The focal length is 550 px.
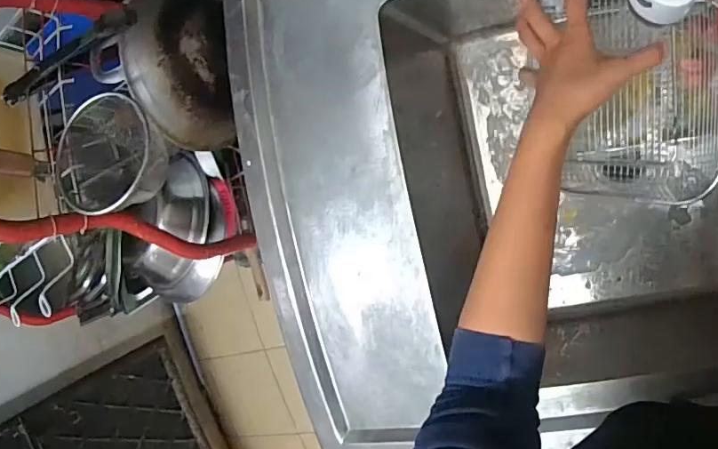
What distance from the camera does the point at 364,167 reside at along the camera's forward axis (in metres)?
0.666

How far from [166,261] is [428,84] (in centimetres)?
51.5

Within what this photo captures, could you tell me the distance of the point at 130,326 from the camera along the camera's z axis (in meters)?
1.669

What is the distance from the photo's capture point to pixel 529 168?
402mm

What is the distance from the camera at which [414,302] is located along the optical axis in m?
0.662

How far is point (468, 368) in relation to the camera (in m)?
0.403

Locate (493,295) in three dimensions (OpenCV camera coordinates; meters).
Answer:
(0.101, 0.053, 0.401)

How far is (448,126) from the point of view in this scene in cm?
87.8

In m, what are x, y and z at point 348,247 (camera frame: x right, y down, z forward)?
(-0.014, 0.029, 0.696)

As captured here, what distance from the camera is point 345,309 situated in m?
0.714

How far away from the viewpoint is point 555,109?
0.400m

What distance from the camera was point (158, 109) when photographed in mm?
695

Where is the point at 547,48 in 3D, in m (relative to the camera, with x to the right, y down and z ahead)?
(0.156, -0.156, 0.438)
